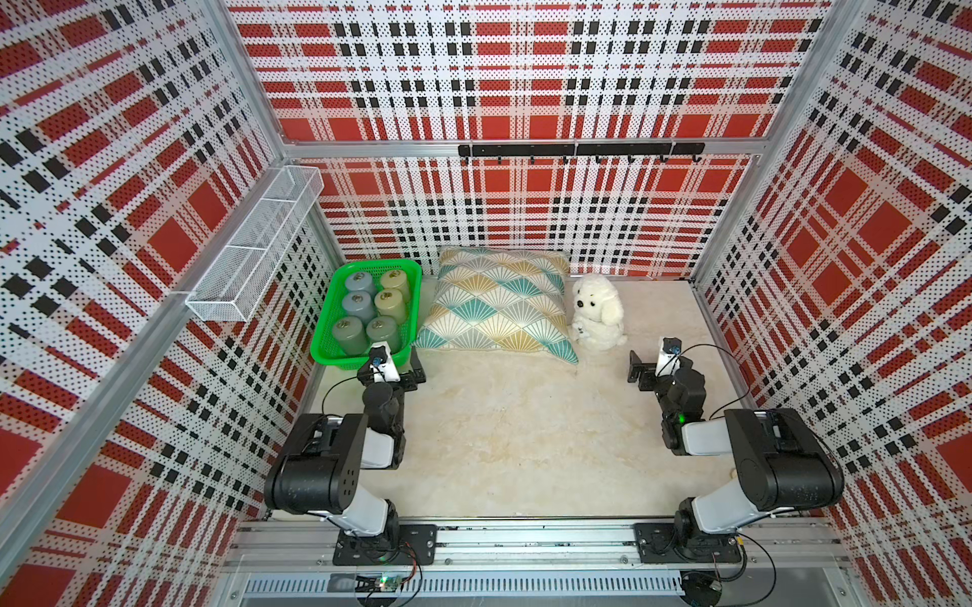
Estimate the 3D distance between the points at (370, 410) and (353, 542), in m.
0.249
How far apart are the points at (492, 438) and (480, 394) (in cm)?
12.4
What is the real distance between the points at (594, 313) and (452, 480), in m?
0.520
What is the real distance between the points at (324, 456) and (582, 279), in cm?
68.6
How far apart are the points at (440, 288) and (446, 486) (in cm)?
49.7
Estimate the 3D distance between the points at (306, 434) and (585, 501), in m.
0.600
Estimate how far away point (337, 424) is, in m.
0.541
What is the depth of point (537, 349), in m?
0.947
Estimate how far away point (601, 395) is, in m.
0.984
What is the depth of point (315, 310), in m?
1.093
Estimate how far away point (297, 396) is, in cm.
99.4
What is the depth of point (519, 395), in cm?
97.2
